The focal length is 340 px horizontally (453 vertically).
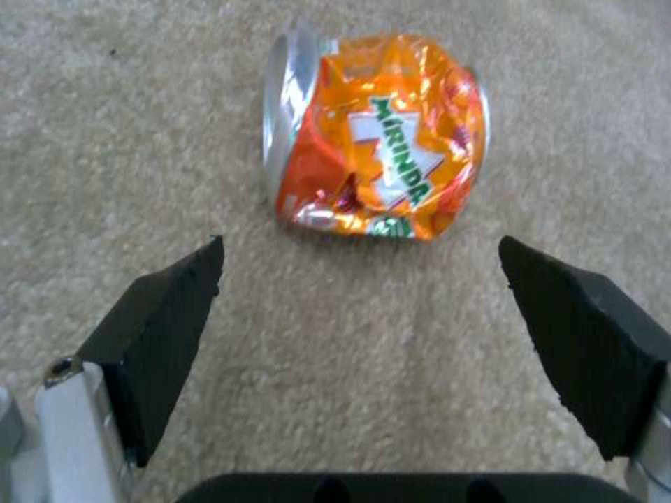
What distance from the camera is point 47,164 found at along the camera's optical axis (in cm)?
15.0

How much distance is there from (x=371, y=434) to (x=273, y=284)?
0.212ft

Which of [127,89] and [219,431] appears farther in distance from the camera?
[127,89]

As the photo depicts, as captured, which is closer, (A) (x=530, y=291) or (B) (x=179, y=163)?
(A) (x=530, y=291)

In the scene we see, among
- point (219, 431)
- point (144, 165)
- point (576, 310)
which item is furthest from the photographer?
point (144, 165)

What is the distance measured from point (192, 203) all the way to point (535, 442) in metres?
0.182

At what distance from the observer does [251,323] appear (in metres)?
0.146

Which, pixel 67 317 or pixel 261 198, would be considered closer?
pixel 67 317

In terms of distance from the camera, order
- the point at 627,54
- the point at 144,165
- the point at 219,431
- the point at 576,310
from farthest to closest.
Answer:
1. the point at 627,54
2. the point at 144,165
3. the point at 219,431
4. the point at 576,310

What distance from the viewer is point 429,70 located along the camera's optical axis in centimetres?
16.7

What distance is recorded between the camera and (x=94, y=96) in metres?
0.168

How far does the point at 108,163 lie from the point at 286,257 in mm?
90

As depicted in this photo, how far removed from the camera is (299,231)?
169 mm

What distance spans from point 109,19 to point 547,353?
24.2 centimetres

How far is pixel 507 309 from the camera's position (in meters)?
0.184

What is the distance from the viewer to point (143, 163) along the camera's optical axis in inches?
6.43

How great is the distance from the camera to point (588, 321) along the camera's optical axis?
0.086m

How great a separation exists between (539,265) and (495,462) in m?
0.078

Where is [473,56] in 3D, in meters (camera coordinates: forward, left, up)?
(0.290, -0.116, 0.123)

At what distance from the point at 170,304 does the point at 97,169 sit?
0.108 metres

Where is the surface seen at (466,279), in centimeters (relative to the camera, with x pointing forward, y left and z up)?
(18.5, -7.0, -1.3)

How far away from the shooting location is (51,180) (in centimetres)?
14.8

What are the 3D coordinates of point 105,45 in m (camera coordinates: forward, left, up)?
(0.181, 0.126, 0.082)
